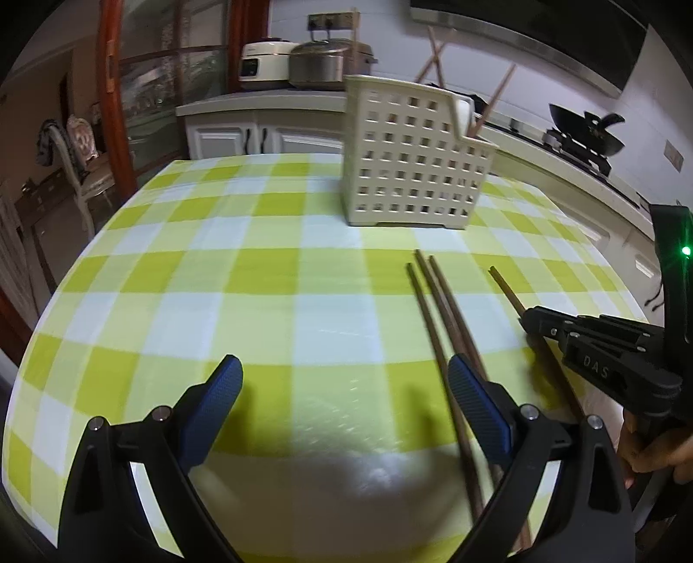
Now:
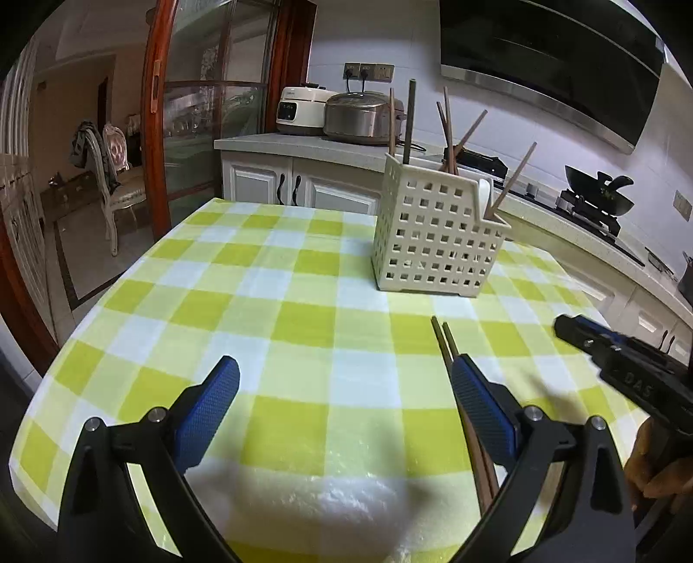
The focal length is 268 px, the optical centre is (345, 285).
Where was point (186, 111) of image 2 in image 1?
[147, 87]
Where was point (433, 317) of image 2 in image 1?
[417, 251]
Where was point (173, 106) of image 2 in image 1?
[135, 85]
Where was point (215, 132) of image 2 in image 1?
[178, 101]
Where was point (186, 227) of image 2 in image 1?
[145, 193]
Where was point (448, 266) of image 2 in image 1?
[429, 193]
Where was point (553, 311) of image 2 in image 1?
[551, 245]
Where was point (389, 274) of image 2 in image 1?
[360, 205]
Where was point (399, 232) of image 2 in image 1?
[366, 154]
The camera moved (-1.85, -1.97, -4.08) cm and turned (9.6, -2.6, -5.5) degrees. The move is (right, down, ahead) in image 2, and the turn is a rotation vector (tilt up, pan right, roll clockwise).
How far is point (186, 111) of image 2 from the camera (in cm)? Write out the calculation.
In image 1: (147, 87)
Lens distortion: too large to triangulate
Depth ≈ 80.2 cm
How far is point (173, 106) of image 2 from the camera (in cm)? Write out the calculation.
In image 1: (135, 85)
Lens distortion: too large to triangulate
Depth ≈ 73.3 cm
